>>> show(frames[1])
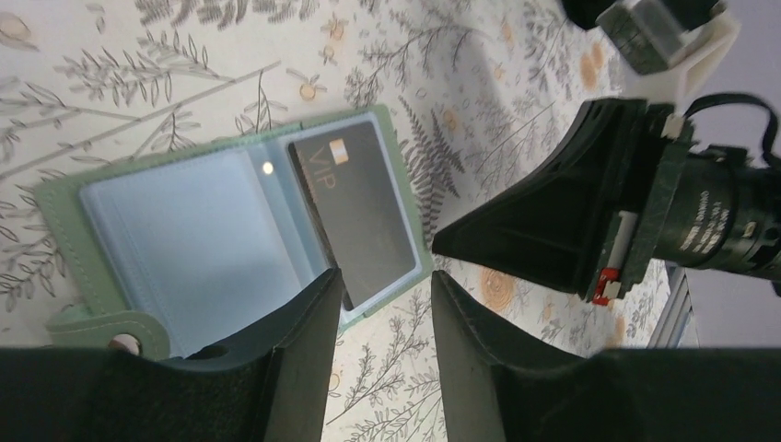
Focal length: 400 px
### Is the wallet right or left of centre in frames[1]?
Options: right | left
left

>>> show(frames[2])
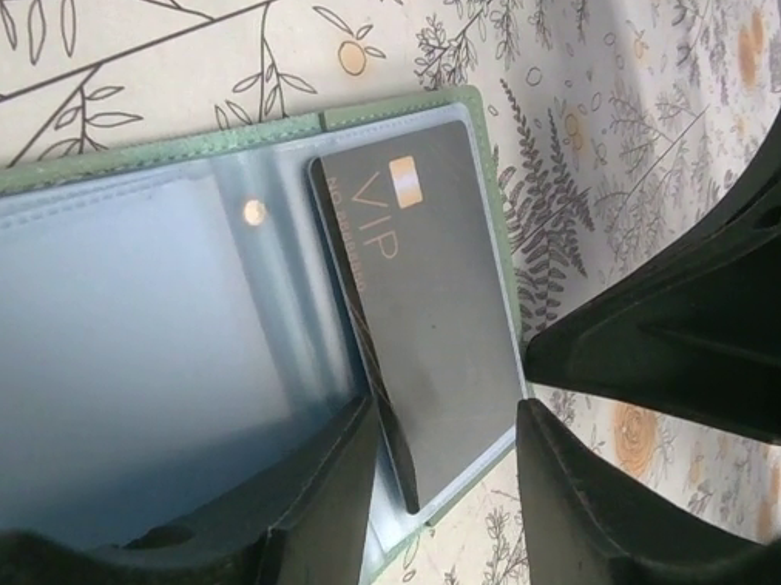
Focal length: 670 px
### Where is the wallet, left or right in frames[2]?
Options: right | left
left

